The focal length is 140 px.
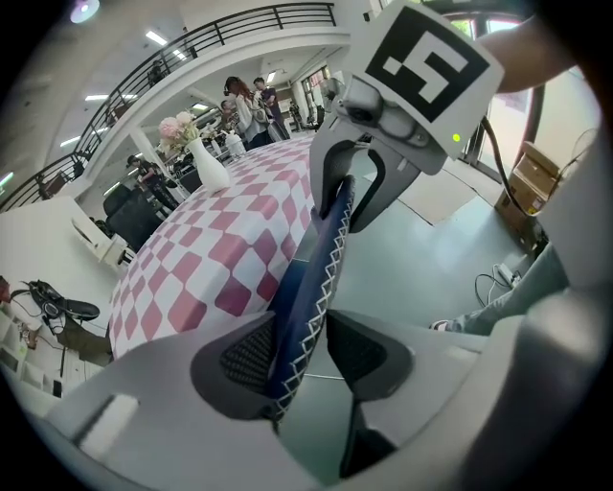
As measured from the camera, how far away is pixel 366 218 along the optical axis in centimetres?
14.1

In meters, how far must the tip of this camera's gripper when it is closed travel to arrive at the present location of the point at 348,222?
0.08

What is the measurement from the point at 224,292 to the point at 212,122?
4.03 metres

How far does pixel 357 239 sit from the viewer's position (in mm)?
1079

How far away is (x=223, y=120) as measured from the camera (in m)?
2.29

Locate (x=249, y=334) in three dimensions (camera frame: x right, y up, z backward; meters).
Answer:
(-0.025, -0.043, -0.059)

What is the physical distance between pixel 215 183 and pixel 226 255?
36.6 cm

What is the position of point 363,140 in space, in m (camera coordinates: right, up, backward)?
(0.055, 0.092, -0.108)

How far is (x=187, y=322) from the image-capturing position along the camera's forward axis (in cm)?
17.7

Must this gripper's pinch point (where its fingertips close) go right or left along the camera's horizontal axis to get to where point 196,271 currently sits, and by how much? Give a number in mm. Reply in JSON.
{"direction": "left", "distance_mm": 206}

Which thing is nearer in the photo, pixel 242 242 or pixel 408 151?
pixel 408 151

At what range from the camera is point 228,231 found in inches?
11.29

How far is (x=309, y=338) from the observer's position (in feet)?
0.26

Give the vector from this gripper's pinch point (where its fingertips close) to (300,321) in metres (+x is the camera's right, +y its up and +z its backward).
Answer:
(-0.009, 0.002, 0.022)

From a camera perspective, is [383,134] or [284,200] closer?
[383,134]

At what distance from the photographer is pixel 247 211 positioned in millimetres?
320

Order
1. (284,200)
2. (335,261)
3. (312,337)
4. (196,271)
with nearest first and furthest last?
(312,337) < (335,261) < (196,271) < (284,200)

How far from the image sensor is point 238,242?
26.8 centimetres

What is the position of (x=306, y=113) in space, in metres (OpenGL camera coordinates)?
(0.168, 4.925, -4.413)

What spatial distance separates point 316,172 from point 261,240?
0.22 m

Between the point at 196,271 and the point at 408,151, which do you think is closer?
the point at 408,151

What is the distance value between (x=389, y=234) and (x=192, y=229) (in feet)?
3.96

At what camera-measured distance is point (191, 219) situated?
0.40m

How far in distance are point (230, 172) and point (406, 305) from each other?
3.957ft

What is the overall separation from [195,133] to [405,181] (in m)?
0.59

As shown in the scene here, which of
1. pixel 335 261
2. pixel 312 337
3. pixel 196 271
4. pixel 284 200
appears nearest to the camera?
pixel 312 337

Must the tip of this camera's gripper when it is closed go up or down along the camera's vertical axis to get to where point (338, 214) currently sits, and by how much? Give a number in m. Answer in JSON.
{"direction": "up", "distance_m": 0.080}
